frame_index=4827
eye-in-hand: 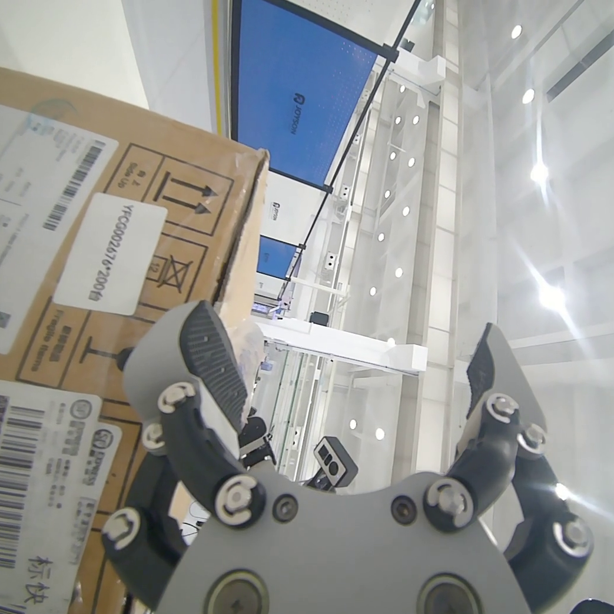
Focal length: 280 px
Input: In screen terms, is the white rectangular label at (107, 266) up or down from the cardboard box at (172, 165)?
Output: Down
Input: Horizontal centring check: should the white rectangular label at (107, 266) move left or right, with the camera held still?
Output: Right
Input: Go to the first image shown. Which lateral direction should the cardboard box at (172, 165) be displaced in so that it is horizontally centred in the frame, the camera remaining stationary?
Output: Right
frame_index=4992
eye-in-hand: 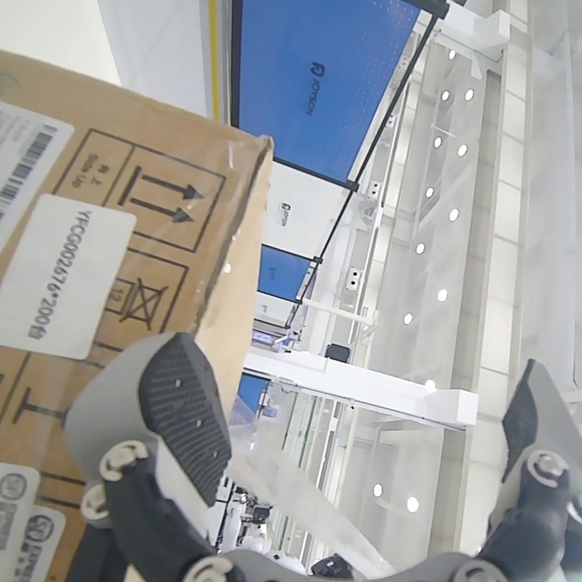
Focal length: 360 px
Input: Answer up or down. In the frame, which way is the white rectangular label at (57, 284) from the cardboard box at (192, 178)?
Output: Down
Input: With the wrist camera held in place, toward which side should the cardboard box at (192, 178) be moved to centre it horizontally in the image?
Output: Right
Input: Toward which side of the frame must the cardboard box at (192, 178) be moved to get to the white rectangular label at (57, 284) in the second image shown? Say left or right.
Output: Left
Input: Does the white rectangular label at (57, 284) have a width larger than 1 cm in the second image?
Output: Yes
